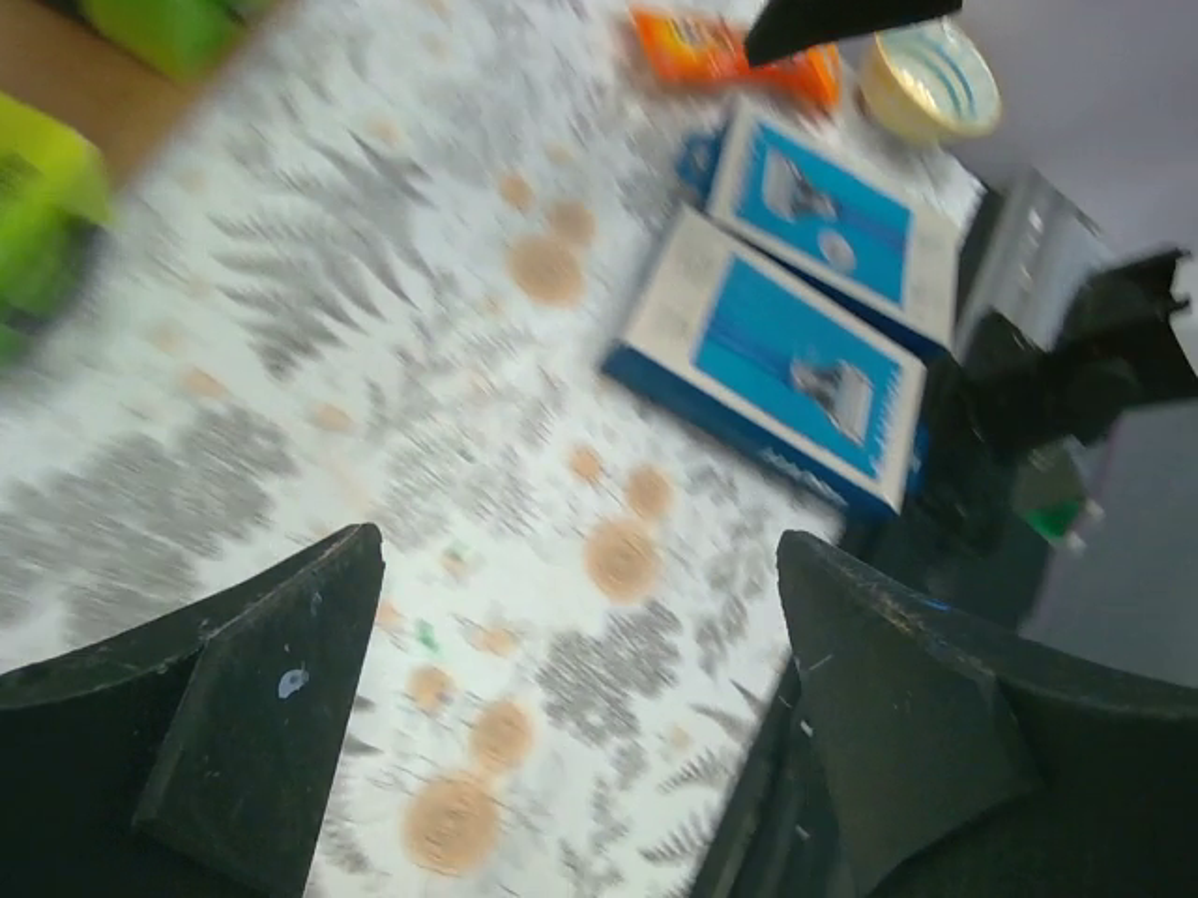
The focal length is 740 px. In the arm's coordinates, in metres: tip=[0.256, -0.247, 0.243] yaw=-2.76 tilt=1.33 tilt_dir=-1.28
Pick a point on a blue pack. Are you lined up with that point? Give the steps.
Blue pack: at (730, 341)
Going straight down, the gripper lands at: (421, 679)
Gap right in the picture ≈ 0.151 m
Gap up in the picture ≈ 0.188 m
Picture right, in the arm's axes = (cos(yaw), sin(yaw)) = (cos(-2.76), sin(-2.76)) = (-0.928, -0.372)
Picture up, in the arm's axes = (-sin(yaw), cos(yaw)) = (0.372, -0.928)
Move = gap right · picture right + gap up · picture up = 0.151 · (-0.928, -0.372) + 0.188 · (0.372, -0.928) = (-0.070, -0.231) m
New position = tip + move = (0.256, -0.247) + (-0.070, -0.231) = (0.186, -0.478) m
Length of the move = √((-0.070)² + (-0.231)²) = 0.241 m
Lined up (within 0.02 m)? 0.241 ≥ 0.02, so no
